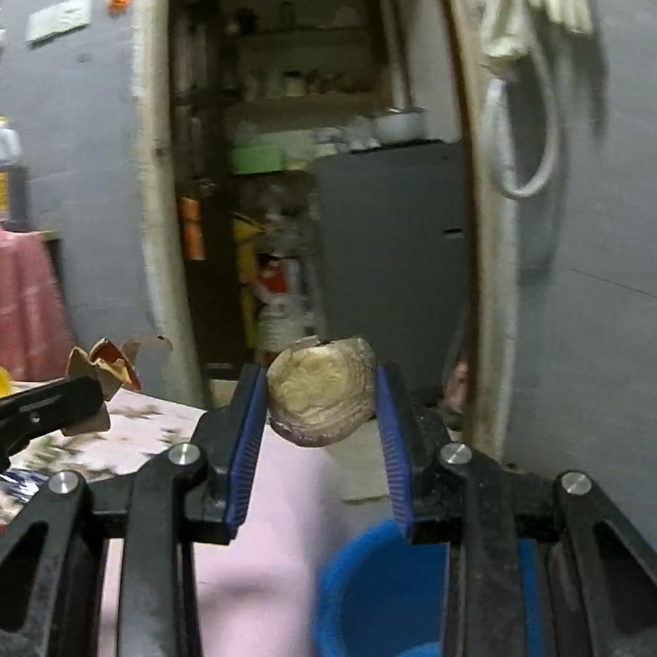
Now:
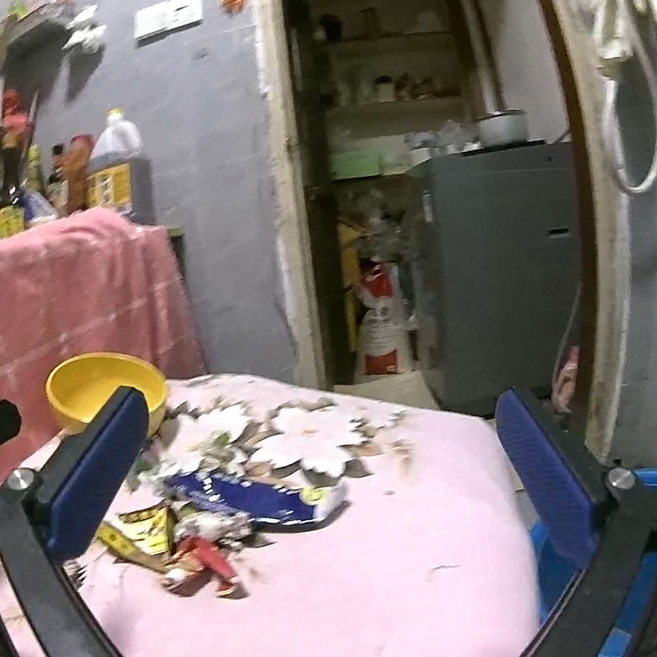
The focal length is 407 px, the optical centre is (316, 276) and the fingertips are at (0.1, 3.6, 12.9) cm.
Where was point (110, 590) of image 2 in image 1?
out of view
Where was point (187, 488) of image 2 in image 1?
[10, 483]
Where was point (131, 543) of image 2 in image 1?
out of view
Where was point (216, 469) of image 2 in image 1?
[40, 469]
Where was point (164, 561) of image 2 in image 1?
out of view
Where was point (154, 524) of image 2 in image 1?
out of view
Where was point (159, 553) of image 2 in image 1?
out of view
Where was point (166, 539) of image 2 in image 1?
out of view
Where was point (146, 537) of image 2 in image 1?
out of view
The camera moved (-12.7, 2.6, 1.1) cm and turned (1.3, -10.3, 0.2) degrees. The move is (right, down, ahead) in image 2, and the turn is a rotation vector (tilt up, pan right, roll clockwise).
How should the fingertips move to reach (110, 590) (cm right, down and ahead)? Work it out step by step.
In image 1: out of view, so can't triangulate
Depth by eye ~ 18.9 cm
Right of the camera ~ -14.2 cm
Down from the camera ~ 21.7 cm
Offset = (right, down, depth) - fingertips = (-14.2, 21.7, 18.9) - (0.1, 3.6, 12.9) = (-14.3, 18.1, 6.0) cm
Between the fingers? no
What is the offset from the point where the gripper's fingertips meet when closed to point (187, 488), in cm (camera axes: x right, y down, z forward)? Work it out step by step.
In image 1: (10, 483)
Lens distortion: too large to triangulate
Depth by eye ~ 29.4 cm
Right of the camera ~ -10.8 cm
Down from the camera ~ 17.7 cm
Offset = (right, down, depth) - fingertips = (-10.8, 17.7, 29.4) - (0.1, 3.6, 12.9) = (-10.9, 14.1, 16.5) cm
Between the fingers? no
